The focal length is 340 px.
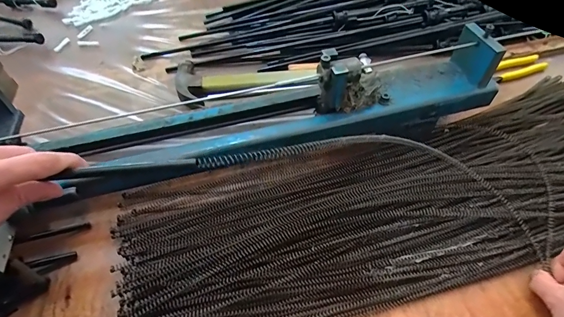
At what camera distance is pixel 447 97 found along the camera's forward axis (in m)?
0.469

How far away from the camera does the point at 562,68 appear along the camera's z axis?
61.9cm

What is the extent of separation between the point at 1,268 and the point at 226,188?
0.255m

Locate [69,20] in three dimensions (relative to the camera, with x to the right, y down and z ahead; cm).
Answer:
(-47.1, -30.6, 74.4)

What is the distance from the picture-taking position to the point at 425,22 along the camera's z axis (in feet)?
2.102

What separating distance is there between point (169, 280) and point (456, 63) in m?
0.496

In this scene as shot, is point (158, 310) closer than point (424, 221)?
Yes

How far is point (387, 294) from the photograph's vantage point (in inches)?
15.03

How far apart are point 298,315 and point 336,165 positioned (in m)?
0.211

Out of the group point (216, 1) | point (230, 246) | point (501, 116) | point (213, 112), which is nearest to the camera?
point (230, 246)

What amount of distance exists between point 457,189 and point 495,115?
6.79 inches

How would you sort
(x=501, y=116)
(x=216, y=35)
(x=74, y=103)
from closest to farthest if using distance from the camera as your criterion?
(x=501, y=116), (x=74, y=103), (x=216, y=35)

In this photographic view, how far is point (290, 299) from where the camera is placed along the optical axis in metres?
0.372

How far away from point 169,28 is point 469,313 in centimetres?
74.0

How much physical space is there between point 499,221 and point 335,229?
0.206 m

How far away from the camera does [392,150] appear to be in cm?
49.7

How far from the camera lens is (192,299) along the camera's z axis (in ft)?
1.201

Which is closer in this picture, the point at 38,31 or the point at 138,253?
the point at 138,253

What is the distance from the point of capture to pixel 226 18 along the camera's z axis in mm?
734

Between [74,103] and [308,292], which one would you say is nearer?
[308,292]

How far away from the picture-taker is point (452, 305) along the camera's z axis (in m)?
0.383

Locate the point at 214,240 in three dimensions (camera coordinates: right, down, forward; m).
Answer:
(-0.081, 0.099, 0.406)

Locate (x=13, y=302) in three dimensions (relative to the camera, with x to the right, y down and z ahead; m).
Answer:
(-0.308, 0.165, 0.386)
